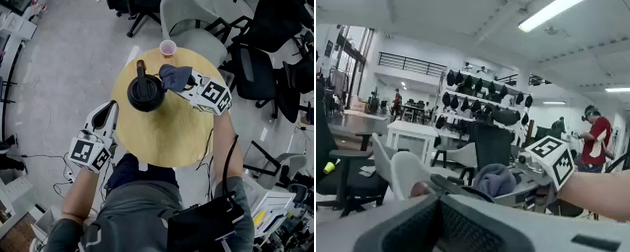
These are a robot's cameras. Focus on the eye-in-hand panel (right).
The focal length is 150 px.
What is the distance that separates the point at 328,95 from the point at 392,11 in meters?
3.086

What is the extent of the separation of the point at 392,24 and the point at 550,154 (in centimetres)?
380.8

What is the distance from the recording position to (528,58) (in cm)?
396.9

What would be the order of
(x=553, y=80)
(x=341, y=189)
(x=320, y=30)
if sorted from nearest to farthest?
(x=341, y=189), (x=320, y=30), (x=553, y=80)

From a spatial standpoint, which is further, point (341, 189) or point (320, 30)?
point (320, 30)

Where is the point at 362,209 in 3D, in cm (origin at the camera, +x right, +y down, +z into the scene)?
(-86.5, 70.8, 92.1)

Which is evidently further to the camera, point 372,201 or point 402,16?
point 402,16

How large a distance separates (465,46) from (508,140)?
9.477ft

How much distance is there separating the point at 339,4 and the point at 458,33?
2.782 m

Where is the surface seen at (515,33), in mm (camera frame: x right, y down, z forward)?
(974, -1921, 2876)

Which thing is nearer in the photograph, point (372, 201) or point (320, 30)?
point (372, 201)

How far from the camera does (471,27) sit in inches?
113.69

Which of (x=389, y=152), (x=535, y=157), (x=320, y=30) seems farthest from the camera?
(x=320, y=30)

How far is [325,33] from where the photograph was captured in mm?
2281

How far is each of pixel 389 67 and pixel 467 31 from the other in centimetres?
375.6

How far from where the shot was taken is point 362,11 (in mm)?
2119

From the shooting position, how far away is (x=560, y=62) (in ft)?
11.418

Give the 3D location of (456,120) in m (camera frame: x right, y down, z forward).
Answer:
(-0.316, -0.117, 2.928)

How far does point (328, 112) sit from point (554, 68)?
6838 millimetres

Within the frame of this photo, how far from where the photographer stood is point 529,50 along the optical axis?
3.504 m

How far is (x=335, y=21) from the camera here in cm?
200.0

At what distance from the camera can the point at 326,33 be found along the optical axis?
2.330 m

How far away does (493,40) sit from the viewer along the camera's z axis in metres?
3.316
